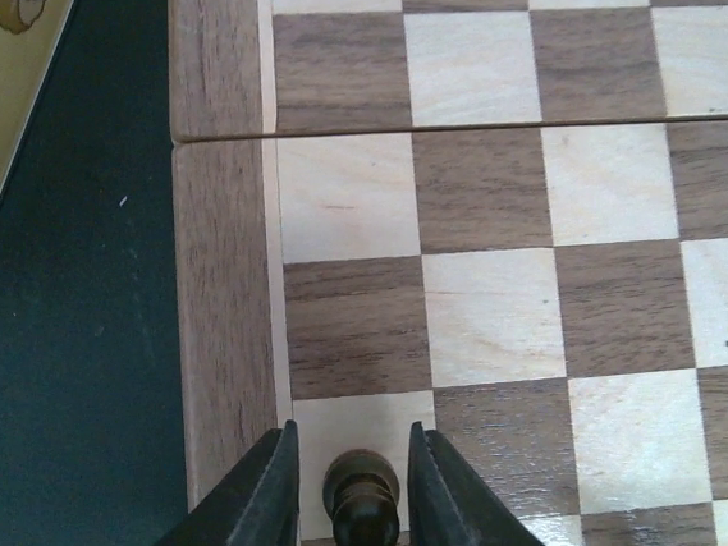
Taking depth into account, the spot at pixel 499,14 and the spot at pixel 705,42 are 2.0 inches apart.
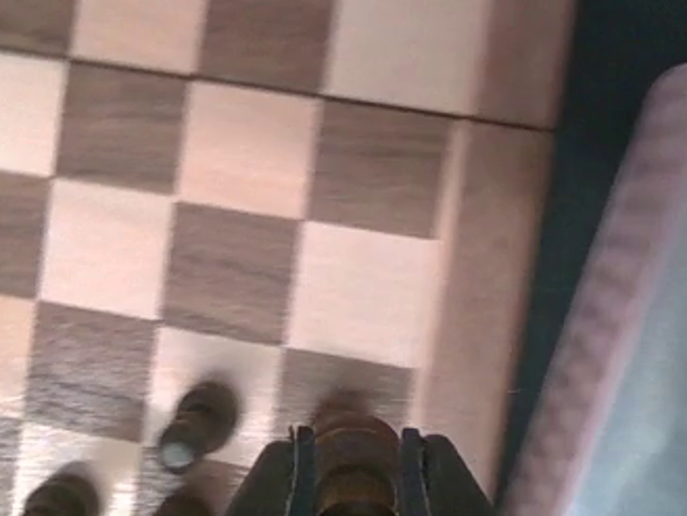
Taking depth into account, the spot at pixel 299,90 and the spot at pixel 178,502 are 4.0 inches apart.
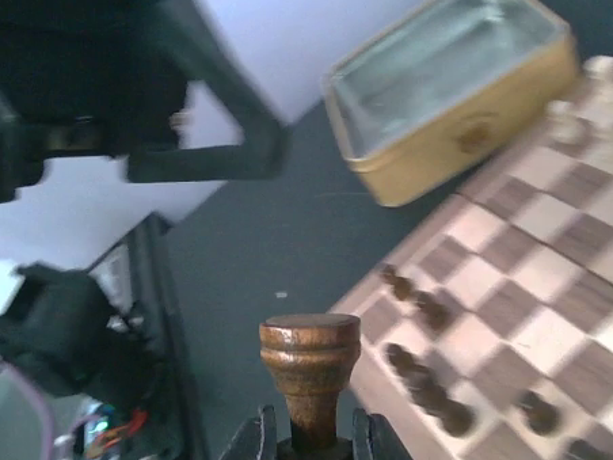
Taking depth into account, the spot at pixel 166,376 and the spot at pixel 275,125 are 15.1 inches apart.
